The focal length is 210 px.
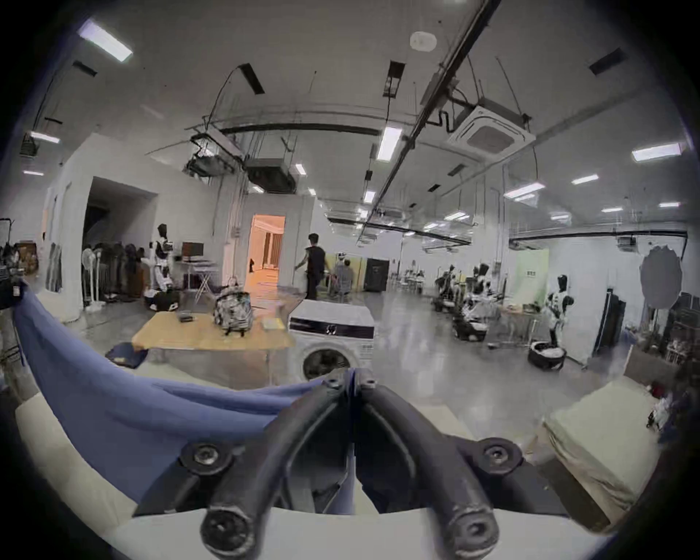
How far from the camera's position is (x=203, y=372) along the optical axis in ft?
2.909

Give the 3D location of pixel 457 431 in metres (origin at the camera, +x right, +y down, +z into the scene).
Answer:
(0.518, 0.729, 0.740)

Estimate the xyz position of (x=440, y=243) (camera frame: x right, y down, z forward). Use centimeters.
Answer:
(244.4, -99.8, 521.2)

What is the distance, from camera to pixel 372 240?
544.4cm

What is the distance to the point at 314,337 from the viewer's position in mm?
1220

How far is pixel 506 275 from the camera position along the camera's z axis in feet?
10.871

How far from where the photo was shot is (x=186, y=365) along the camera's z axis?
0.882 meters

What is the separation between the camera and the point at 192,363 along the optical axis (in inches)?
36.14

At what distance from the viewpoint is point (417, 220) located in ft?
17.428

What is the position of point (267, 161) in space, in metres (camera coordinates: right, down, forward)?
(-1.596, -2.305, 3.393)

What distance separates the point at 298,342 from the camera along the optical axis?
47.77 inches

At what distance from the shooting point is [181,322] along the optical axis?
3.613ft
